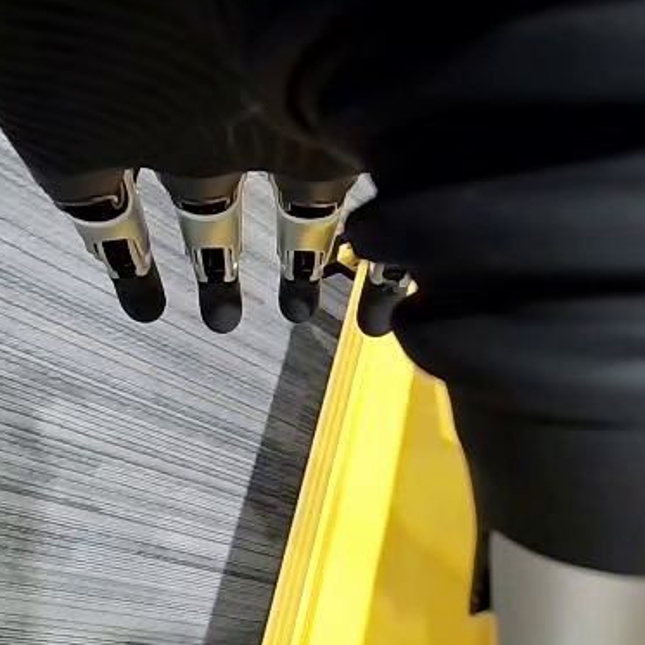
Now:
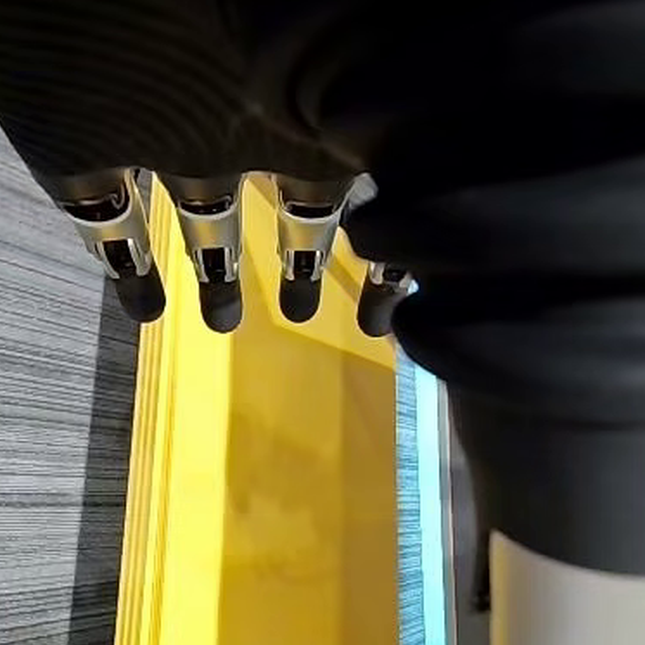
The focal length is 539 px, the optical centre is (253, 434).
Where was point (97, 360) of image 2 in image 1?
[263, 437]
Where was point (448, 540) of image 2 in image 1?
out of view
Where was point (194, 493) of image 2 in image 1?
[344, 595]
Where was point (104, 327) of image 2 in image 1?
[274, 408]
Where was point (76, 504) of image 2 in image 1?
[219, 570]
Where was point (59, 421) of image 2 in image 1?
[221, 488]
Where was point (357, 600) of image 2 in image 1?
out of view
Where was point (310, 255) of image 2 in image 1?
on the gripper
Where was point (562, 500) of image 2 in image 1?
on the gripper
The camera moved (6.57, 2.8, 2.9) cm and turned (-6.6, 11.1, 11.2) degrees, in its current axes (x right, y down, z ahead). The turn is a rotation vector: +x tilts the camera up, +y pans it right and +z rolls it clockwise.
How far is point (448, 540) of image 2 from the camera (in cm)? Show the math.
Match in image 1: out of view, so can't triangulate
Depth by eye ≈ 106.6 cm
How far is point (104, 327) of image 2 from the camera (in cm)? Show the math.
Match in image 1: (274, 408)
Lens distortion: small
With the camera's turn undone = (274, 408) rotated by (6.6, -11.1, -11.2) degrees = (157, 351)
Parallax in x = 157 - 104 = 53 px
Pixels from centre = 157 - 253 = -96 px
Depth = (focal length × move right - pixels from centre × move ahead) / parallax = (539 × 6.57 - (-96) × 2.9) / 53 = (3541.23 - (-278.4)) / 53 = 3819.63 / 53 = 72.1 cm
